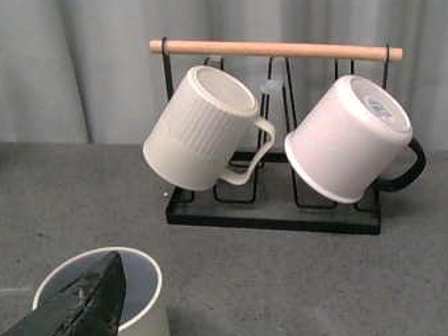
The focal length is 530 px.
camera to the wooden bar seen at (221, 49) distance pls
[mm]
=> 521
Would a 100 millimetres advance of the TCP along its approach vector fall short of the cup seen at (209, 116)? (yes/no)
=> yes
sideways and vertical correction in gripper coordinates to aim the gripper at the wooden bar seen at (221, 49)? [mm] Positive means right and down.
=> (-75, 106)
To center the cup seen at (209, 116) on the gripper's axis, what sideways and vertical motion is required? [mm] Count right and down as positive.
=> (-78, 137)
